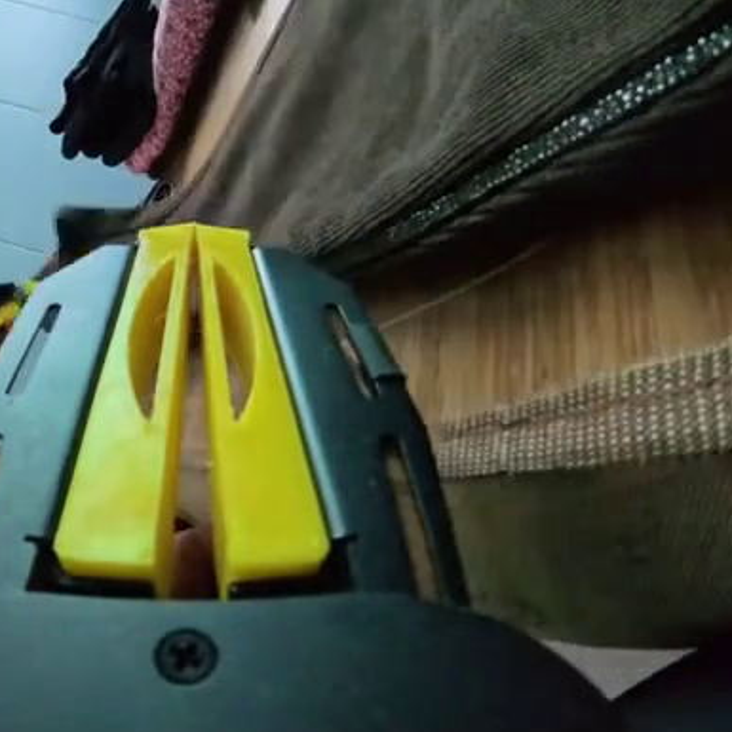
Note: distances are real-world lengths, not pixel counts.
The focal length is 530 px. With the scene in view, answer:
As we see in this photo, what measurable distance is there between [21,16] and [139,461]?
2379mm

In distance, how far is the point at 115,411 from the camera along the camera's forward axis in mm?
72

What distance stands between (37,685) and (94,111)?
43.85 inches

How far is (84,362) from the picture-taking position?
75 millimetres

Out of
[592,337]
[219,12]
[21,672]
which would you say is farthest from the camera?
[219,12]

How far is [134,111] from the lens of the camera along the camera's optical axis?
0.916 m

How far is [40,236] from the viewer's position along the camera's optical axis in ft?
4.834

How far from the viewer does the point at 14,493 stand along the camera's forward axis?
5.9 cm

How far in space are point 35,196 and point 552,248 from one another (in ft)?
6.049

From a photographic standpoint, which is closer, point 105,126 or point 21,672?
point 21,672

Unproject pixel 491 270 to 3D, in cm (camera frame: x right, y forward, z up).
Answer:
(3.9, 16.3, 2.8)

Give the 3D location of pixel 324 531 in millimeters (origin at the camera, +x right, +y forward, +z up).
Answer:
(-5, 70, -22)

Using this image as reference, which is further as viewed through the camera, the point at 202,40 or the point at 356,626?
the point at 202,40

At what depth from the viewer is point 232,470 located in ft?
0.236

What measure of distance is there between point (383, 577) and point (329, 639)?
0.014 metres

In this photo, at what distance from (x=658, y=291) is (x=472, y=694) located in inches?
3.70

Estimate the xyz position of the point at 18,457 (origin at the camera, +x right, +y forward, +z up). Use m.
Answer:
(-0.047, 0.063, -0.015)

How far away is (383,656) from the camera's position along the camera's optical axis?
0.054 metres

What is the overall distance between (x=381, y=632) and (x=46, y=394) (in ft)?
0.187

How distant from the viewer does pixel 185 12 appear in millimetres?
709

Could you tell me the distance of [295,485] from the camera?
2.86 inches

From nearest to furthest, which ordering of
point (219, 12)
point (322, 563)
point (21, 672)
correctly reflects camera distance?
point (21, 672) < point (322, 563) < point (219, 12)

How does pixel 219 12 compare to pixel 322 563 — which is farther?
pixel 219 12
